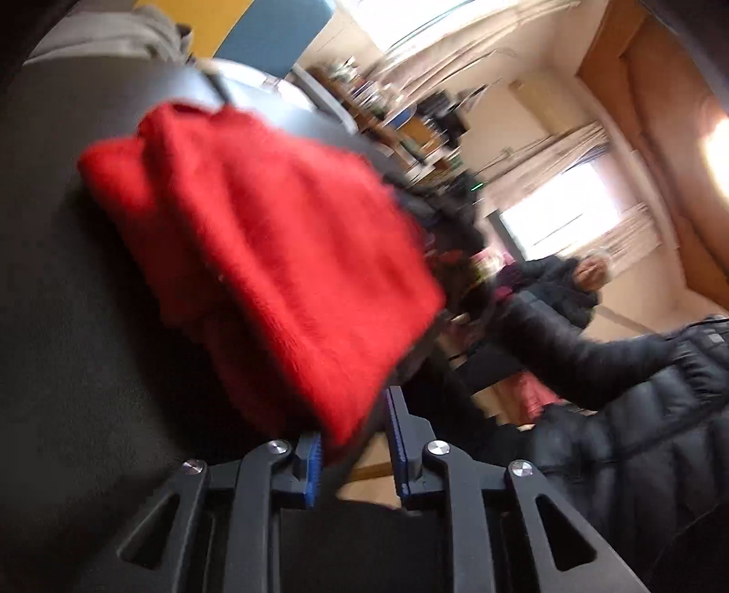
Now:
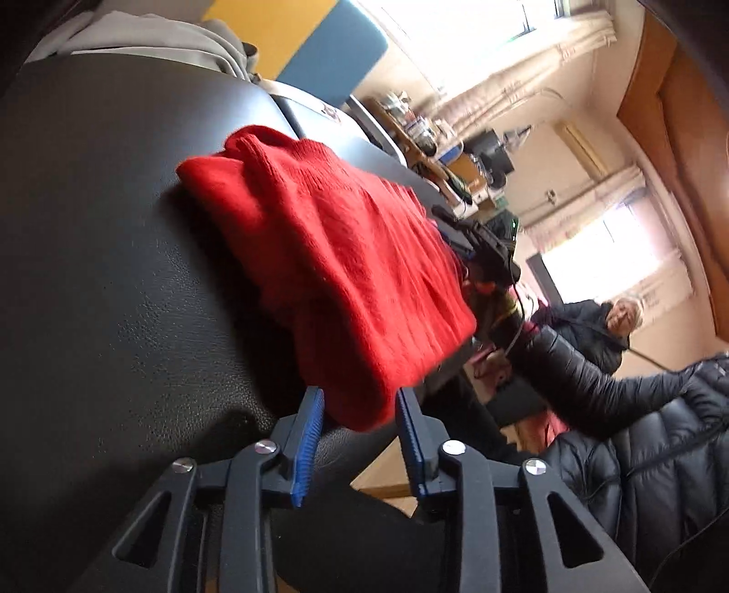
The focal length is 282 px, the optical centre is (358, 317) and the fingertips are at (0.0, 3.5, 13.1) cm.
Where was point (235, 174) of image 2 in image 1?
[135, 158]
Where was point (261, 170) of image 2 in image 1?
[159, 144]
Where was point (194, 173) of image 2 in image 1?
[91, 165]
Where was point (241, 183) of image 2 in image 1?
[140, 167]
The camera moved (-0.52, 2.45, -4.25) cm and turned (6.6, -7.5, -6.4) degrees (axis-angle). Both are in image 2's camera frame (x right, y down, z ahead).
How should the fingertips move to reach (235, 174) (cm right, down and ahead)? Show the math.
In image 1: (135, 158)
Lens distortion: too large to triangulate
Depth ≈ 15.1 cm
Right of the camera ≈ -7.9 cm
Down from the camera ≈ -9.1 cm
Offset = (right, down, depth) − fingertips = (-7.9, -9.1, 15.1) − (0.0, 3.5, 13.1) = (-7.9, -12.6, 2.0) cm
Is that point where the fingertips would close? no
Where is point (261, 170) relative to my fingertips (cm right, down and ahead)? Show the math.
In image 1: (159, 144)
Lens distortion: too large to triangulate
Depth ≈ 15.0 cm
Right of the camera ≈ -6.1 cm
Down from the camera ≈ -9.1 cm
Offset = (right, down, depth) − fingertips = (-6.1, -9.1, 15.0) − (0.0, 3.5, 13.1) = (-6.1, -12.6, 1.9) cm
Is that point where the fingertips would close? no
